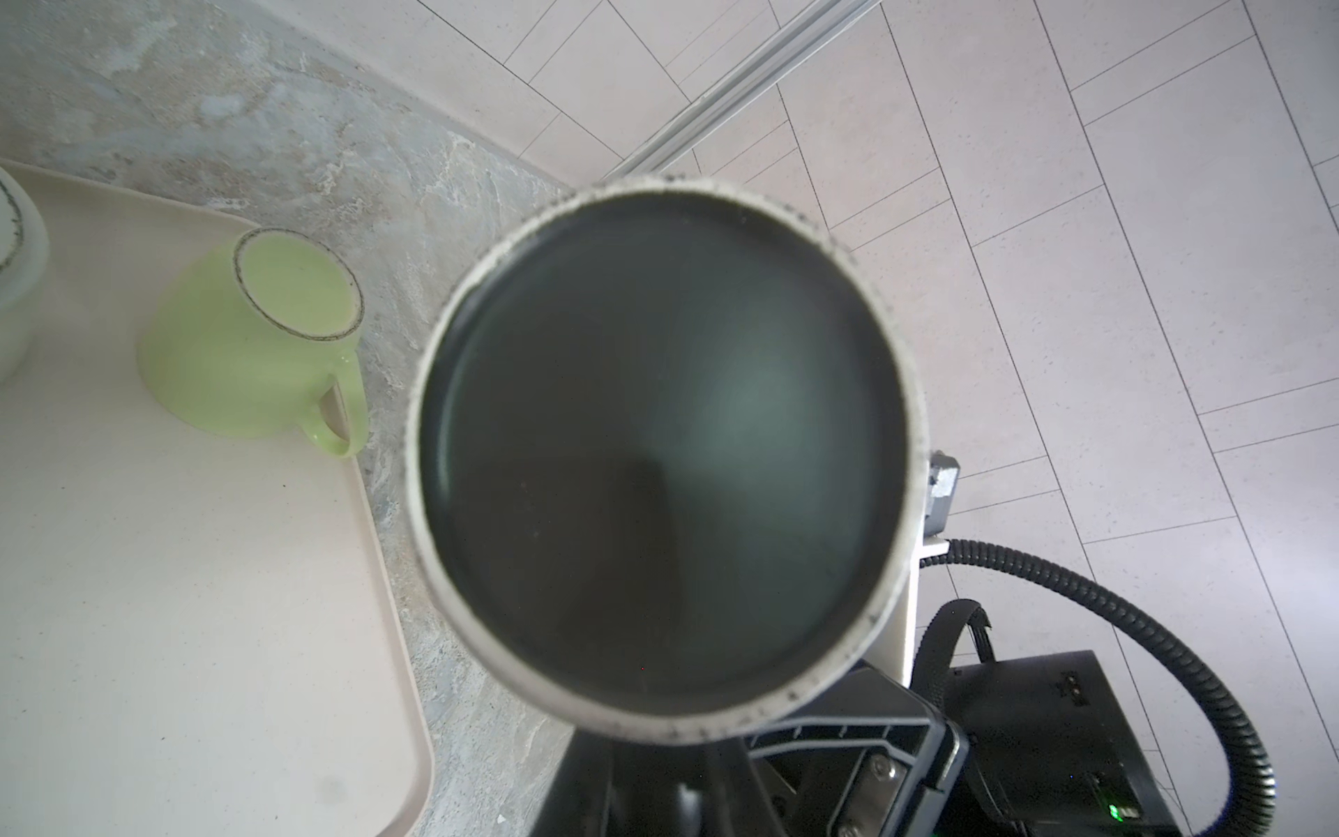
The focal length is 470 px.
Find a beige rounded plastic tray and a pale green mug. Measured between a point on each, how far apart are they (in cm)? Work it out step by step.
Beige rounded plastic tray: pixel (211, 699), depth ≈ 24.0 cm
Pale green mug: pixel (248, 347), depth ≈ 22.2 cm
Difference across the image ≈ 16.9 cm
Depth difference = 24.0 - 22.2 = 1.8 cm
Distance = √(difference across the image² + depth difference²) = √(16.9² + 1.8²) = 17.0 cm
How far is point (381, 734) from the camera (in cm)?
29.7
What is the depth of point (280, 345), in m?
0.225
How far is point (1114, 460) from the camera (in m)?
0.501
